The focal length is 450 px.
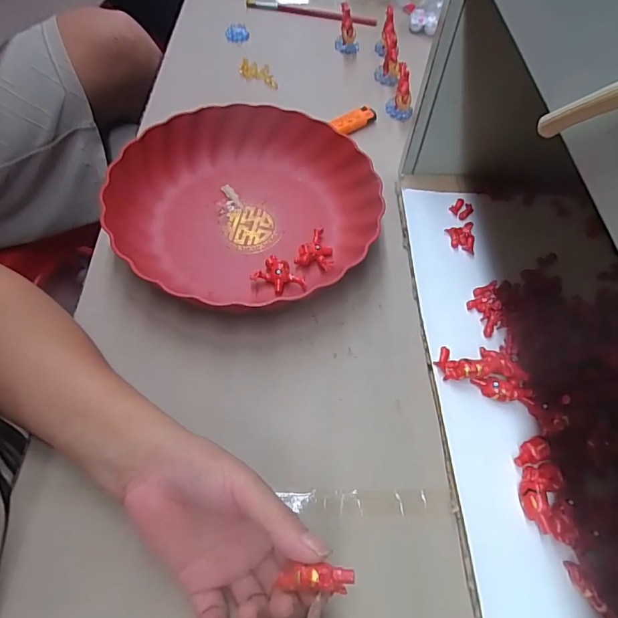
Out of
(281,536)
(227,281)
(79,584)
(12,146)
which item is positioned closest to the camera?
(281,536)

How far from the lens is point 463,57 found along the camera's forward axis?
1.260ft

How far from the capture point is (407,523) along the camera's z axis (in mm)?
309

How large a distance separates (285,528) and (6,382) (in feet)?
0.68

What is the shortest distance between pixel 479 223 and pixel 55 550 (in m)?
0.44

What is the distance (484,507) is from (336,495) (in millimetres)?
101

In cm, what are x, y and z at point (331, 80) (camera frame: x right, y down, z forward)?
(3.3, -34.1, 67.1)

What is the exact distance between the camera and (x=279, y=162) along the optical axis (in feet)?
1.60

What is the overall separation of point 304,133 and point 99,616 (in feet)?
1.47

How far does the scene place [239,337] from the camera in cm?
38.6

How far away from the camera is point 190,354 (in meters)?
0.38

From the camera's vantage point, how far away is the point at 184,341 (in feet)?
1.25

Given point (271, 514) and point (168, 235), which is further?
point (168, 235)

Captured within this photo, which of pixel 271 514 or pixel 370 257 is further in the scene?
pixel 370 257

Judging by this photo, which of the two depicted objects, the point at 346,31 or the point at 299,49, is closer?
the point at 346,31

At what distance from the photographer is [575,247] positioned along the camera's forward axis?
1.407ft

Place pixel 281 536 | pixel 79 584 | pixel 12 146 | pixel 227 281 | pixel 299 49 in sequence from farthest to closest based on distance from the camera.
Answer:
pixel 299 49 > pixel 12 146 > pixel 227 281 > pixel 79 584 > pixel 281 536

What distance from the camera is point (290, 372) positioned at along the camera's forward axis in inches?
14.69

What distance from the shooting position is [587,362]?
348 millimetres

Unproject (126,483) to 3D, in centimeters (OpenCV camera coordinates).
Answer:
(-11.2, 10.7, 27.6)

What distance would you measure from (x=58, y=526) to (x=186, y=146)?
0.36 meters

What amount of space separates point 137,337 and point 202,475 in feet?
0.54

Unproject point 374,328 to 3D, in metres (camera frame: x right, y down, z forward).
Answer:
(0.058, 0.017, 0.397)
